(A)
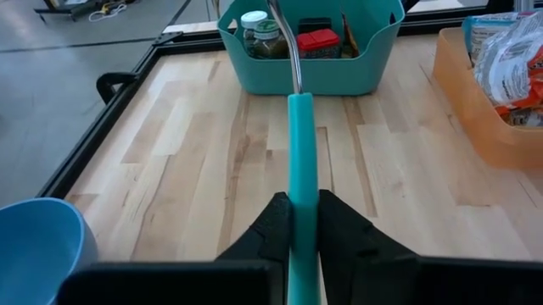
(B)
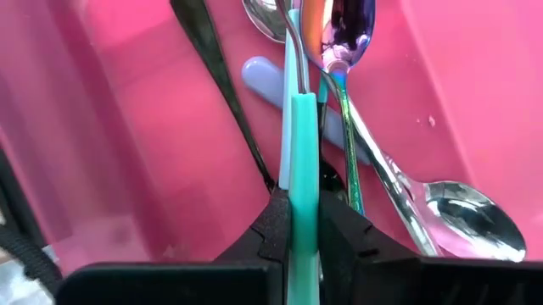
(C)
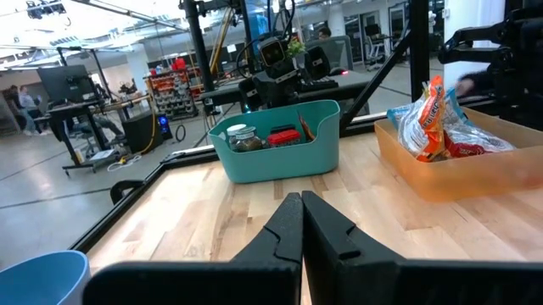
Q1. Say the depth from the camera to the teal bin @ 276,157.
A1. approx. 53.9 cm

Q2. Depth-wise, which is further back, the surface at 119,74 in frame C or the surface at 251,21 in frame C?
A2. the surface at 119,74 in frame C

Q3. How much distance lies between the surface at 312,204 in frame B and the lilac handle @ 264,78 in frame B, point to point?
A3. approx. 7.5 cm

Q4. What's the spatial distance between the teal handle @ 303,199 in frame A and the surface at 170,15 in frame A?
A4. approx. 419.6 cm

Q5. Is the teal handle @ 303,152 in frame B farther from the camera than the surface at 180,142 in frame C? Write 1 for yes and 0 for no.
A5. 0

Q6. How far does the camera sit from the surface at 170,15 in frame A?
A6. approx. 359.1 cm

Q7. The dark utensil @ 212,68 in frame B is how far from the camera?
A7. approx. 14.5 cm

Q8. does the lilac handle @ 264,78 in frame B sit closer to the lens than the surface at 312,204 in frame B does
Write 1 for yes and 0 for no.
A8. 0

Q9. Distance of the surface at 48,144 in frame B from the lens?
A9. approx. 12.0 cm

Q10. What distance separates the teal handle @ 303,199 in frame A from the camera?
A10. approx. 9.2 cm

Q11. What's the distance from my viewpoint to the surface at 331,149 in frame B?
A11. approx. 14.4 cm

